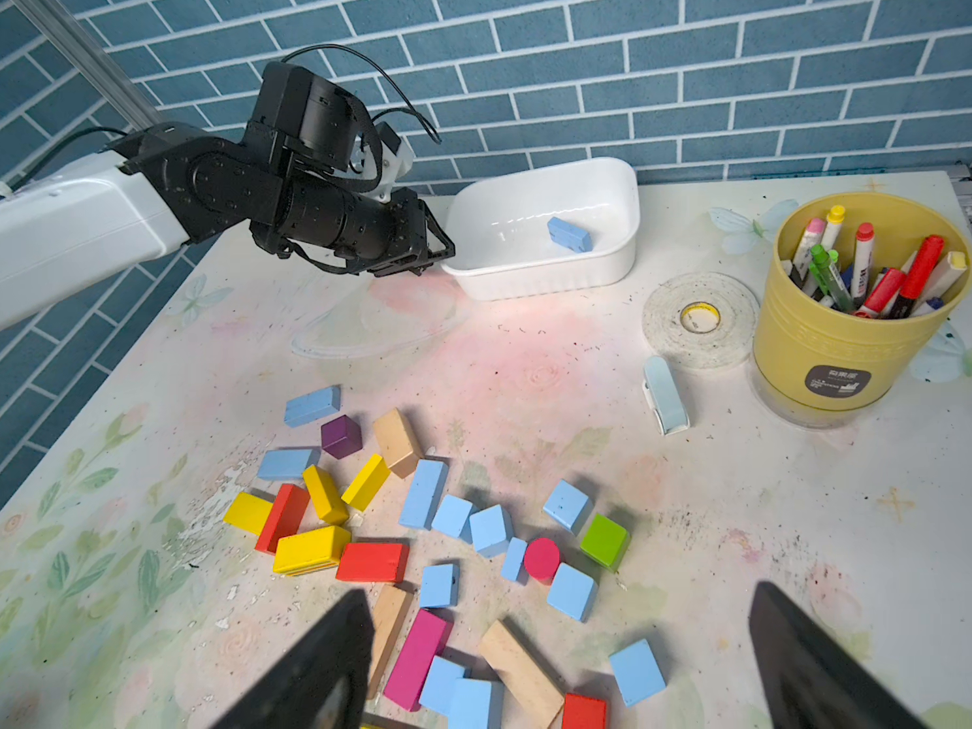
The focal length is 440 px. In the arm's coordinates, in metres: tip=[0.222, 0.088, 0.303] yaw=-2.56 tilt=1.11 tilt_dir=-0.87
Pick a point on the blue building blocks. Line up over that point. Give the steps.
Blue building blocks: pixel (488, 528)
Going straight down, the gripper lands at: (636, 670)
Offset right in the image ≈ -0.117 m
Offset up in the image ≈ 0.095 m
Image right, in the arm's axes = (cos(yaw), sin(yaw)) = (cos(-2.56), sin(-2.56)) = (-0.836, -0.549)
Image up, in the arm's axes = (-sin(yaw), cos(yaw)) = (0.549, -0.836)
Move = offset right * image right + offset up * image up = -0.117 * (-0.836, -0.549) + 0.095 * (0.549, -0.836) = (0.150, -0.015) m
New position = tip + move = (0.222, 0.088) + (0.150, -0.015) = (0.372, 0.073) m
Length of the move = sqrt(0.150^2 + (-0.015)^2) = 0.151 m
Lined up already (within 0.02 m)? 0.151 >= 0.02, so no
